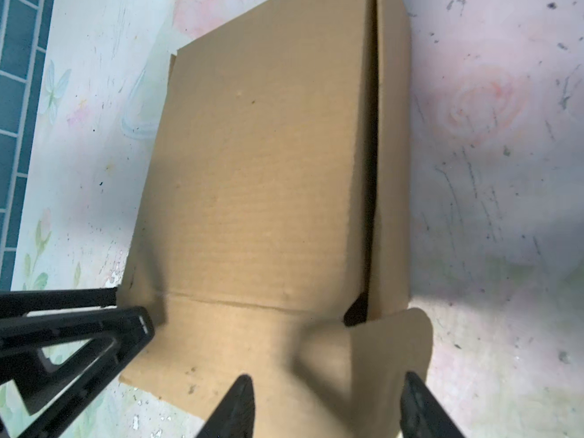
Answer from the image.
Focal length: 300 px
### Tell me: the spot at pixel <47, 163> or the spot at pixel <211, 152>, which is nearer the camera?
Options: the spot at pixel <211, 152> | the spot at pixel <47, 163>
the spot at pixel <211, 152>

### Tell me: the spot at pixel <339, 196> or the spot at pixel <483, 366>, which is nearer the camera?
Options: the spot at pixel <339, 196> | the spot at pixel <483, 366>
the spot at pixel <339, 196>

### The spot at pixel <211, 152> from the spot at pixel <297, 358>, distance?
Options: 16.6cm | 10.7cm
10.7cm

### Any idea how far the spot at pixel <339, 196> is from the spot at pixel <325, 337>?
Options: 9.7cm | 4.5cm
4.5cm

